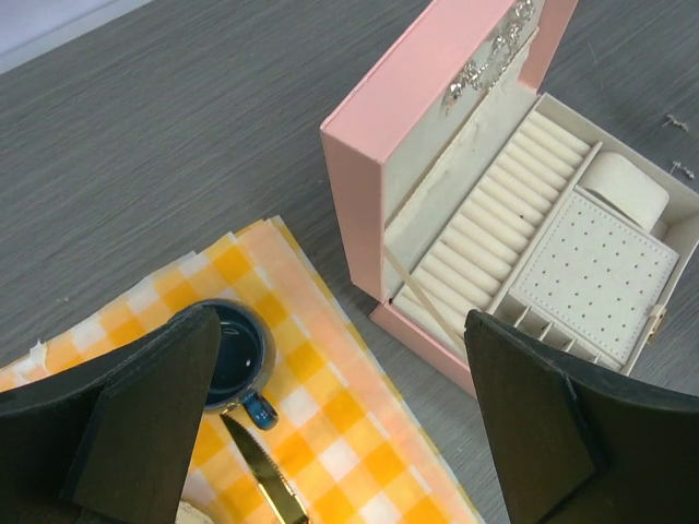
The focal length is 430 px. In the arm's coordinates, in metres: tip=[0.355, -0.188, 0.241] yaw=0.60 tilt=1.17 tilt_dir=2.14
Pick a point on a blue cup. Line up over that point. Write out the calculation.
Blue cup: pixel (246, 359)
Going straight down, the gripper lands at: (326, 362)
Error right in the picture ≈ -0.065 m
Error up in the picture ≈ 0.002 m
Picture right, in the arm's axes = (cos(yaw), sin(yaw)) = (cos(0.60), sin(0.60)) = (0.825, 0.565)
Picture up, in the arm's axes = (-sin(yaw), cos(yaw)) = (-0.565, 0.825)
Move = error right × picture right + error up × picture up = -0.065 × (0.825, 0.565) + 0.002 × (-0.565, 0.825) = (-0.055, -0.035) m
Target = tip + move = (0.355, -0.188) + (-0.055, -0.035) = (0.300, -0.223) m
Distance to move = √((-0.055)² + (-0.035)²) = 0.065 m
Already lined up (within 0.02 m)? 0.065 ≥ 0.02, so no
